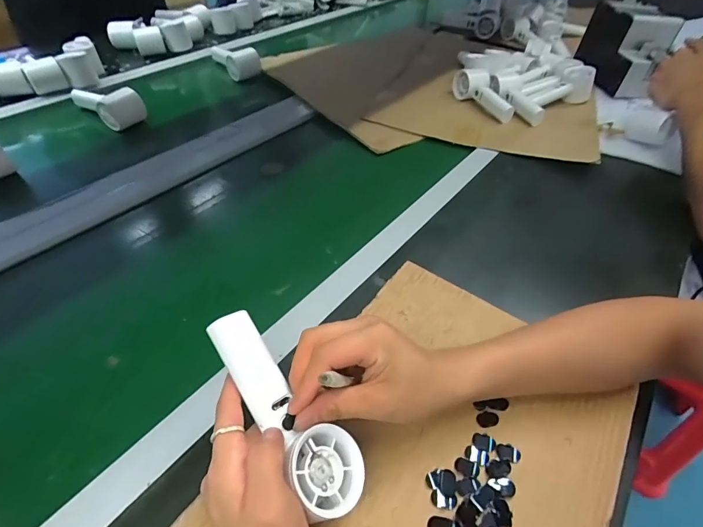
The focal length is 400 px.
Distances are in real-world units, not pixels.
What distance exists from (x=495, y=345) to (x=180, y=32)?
100.0 cm

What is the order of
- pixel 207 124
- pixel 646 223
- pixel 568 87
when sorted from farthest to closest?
pixel 207 124
pixel 568 87
pixel 646 223

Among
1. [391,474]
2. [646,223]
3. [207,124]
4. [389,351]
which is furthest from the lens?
[207,124]

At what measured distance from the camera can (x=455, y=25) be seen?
1096 millimetres

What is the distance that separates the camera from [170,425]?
34.8cm

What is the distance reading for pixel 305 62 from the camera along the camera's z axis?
939mm

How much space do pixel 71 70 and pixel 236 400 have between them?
2.694 feet

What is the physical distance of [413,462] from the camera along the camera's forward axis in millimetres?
336

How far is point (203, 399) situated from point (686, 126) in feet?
2.60

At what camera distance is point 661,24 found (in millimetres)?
788

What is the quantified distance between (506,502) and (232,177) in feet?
1.73

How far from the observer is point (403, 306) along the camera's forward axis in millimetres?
441

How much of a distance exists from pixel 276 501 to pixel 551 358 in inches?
9.43

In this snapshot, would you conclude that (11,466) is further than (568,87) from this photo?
No

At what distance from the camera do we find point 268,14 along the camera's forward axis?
1.21 meters

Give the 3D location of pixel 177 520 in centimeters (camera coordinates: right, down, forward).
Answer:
(-12.7, 18.9, 30.2)

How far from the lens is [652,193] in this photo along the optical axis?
2.070 feet

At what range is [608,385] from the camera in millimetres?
353

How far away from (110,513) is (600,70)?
3.343 feet

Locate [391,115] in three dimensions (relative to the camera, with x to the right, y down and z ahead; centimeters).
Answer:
(7.3, -27.4, 72.3)

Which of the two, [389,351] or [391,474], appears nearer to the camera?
[389,351]

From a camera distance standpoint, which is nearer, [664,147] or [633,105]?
[664,147]

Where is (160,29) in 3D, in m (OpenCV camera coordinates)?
(-0.435, -0.534, 0.910)
